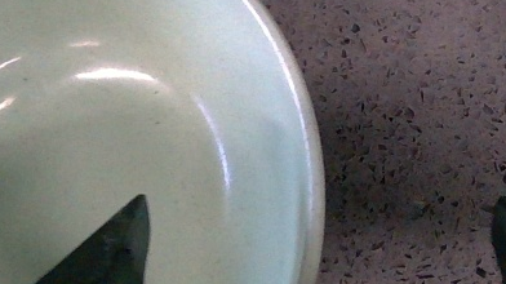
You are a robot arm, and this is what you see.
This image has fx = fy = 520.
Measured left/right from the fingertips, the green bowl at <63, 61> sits 6.6 cm left.
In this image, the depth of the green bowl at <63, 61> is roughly 14.6 cm.
